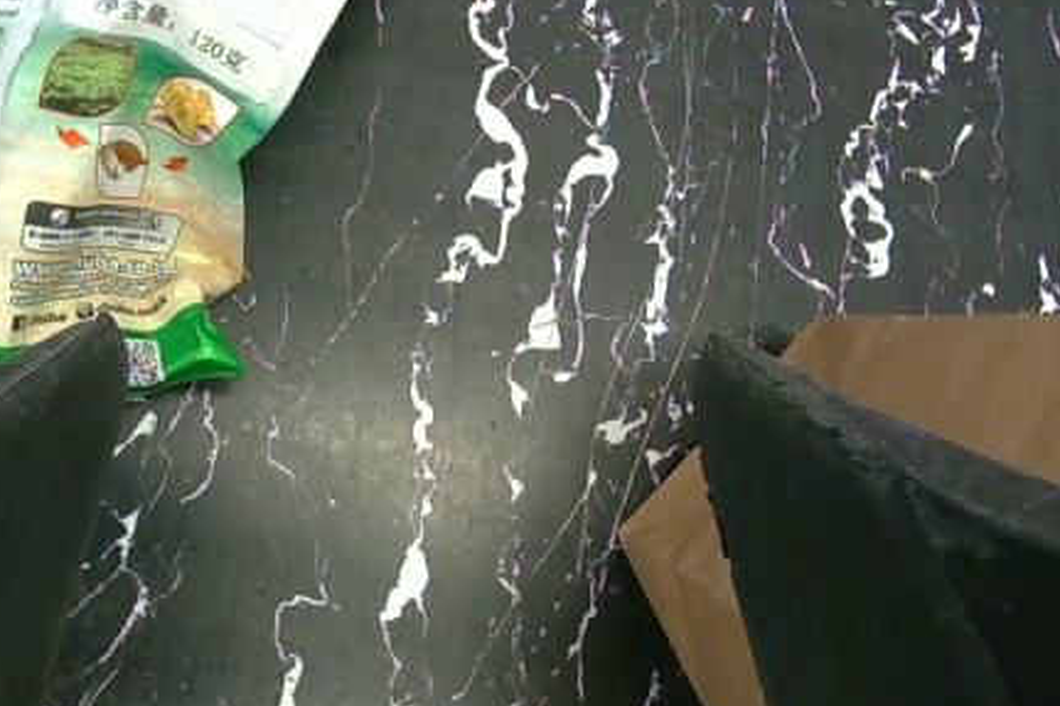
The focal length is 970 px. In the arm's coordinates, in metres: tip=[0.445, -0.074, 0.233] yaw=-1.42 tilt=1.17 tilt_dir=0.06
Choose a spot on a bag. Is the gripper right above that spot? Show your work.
Bag: pixel (1024, 397)
Going straight down, the gripper lands at: (289, 447)
Gap right in the picture ~ 0.164 m
Gap up in the picture ~ 0.003 m
Picture right, in the arm's axes = (cos(yaw), sin(yaw)) = (cos(-1.42), sin(-1.42)) = (0.150, -0.989)
Picture up, in the arm's axes = (-sin(yaw), cos(yaw)) = (0.989, 0.150)
Move = gap right * picture right + gap up * picture up = 0.164 * (0.150, -0.989) + 0.003 * (0.989, 0.150) = (0.028, -0.162) m
Goal = tip + move = (0.445, -0.074) + (0.028, -0.162) = (0.473, -0.236) m
Distance to move = sqrt(0.028**2 + (-0.162)**2) = 0.164 m
Lined up (within 0.02 m)? 0.164 >= 0.02, so no
